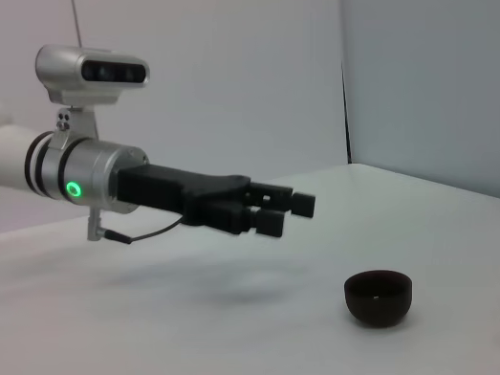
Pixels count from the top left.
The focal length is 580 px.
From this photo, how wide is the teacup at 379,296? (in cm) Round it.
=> Approximately 5 centimeters.
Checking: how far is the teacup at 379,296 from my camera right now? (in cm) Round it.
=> 45 centimeters or so.
